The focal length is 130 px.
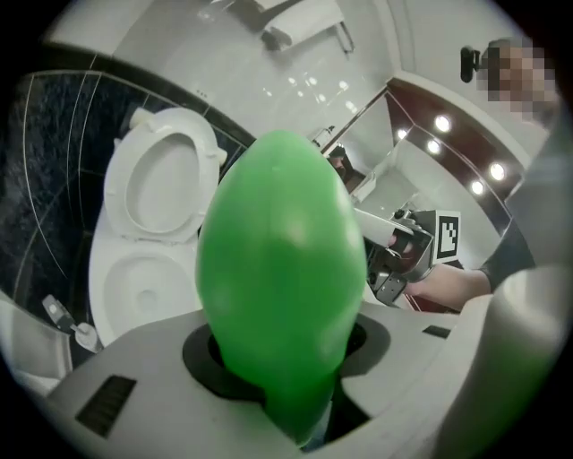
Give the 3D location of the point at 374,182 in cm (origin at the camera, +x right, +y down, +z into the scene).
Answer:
(138.2, -65.0, 179.9)

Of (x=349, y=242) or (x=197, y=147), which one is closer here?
(x=349, y=242)

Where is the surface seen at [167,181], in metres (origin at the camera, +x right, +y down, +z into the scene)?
(-0.382, -0.142, 0.351)

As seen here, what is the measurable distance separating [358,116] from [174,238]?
1332 mm

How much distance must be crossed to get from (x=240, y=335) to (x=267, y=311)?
2.0 centimetres

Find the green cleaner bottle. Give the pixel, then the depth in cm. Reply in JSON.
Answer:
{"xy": [277, 268], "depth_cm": 5.2}

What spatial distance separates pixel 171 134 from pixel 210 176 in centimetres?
17.9

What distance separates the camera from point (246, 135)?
58.3 centimetres

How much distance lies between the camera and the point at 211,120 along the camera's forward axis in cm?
44.9

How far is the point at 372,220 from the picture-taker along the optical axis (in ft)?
0.422

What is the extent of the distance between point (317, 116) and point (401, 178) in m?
2.069

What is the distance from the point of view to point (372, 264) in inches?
6.12

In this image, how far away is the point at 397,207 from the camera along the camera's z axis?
1.887 metres

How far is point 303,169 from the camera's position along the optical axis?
0.061m

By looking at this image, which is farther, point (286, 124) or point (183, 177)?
point (286, 124)

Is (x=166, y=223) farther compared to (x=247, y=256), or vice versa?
(x=166, y=223)

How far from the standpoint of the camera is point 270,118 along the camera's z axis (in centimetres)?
57.2

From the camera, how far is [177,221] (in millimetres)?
392
